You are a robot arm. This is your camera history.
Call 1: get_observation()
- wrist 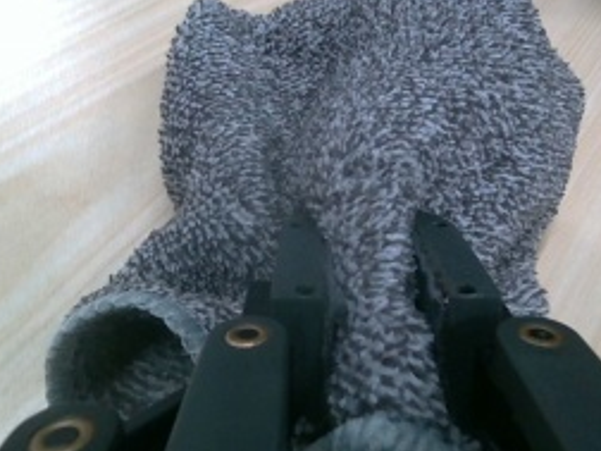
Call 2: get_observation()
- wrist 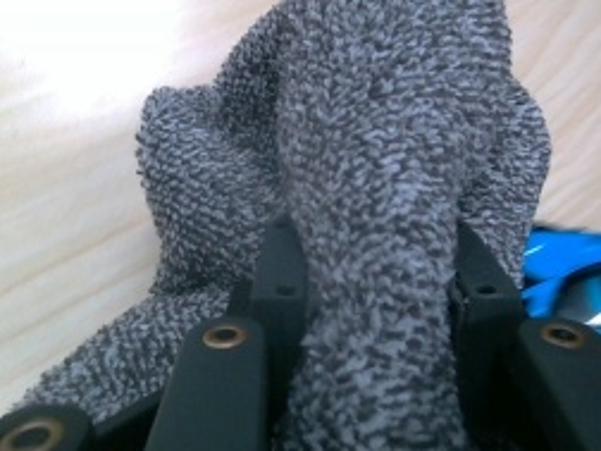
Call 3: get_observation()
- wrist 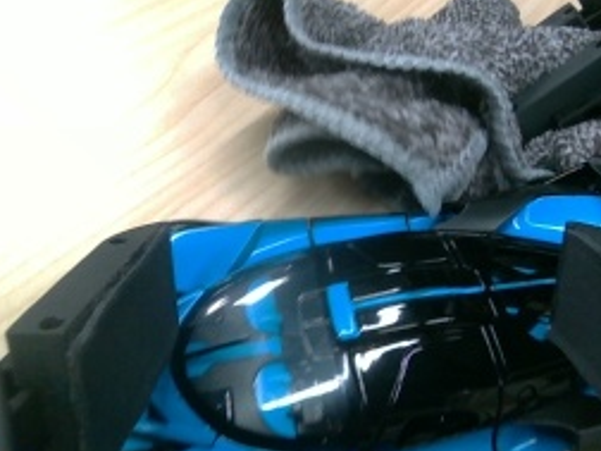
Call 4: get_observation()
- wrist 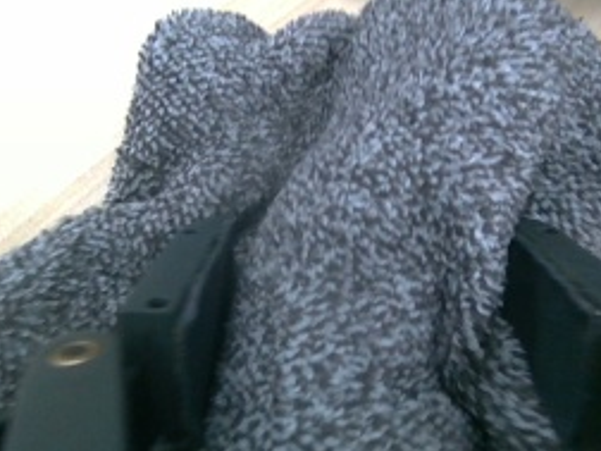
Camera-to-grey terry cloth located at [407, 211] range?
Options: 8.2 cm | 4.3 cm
8.2 cm
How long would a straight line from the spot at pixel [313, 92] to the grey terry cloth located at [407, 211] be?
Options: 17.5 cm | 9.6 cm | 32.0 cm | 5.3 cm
5.3 cm
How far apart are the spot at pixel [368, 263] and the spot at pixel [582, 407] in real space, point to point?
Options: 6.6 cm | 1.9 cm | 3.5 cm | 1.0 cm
3.5 cm
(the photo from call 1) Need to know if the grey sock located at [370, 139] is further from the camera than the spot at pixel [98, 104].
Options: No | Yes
No
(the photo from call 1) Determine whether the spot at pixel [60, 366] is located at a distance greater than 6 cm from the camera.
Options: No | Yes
Yes
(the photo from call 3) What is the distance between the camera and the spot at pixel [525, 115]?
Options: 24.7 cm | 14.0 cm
14.0 cm
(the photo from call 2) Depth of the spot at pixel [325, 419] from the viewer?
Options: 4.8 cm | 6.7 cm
6.7 cm
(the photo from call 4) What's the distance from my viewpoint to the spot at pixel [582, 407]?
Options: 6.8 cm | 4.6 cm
6.8 cm
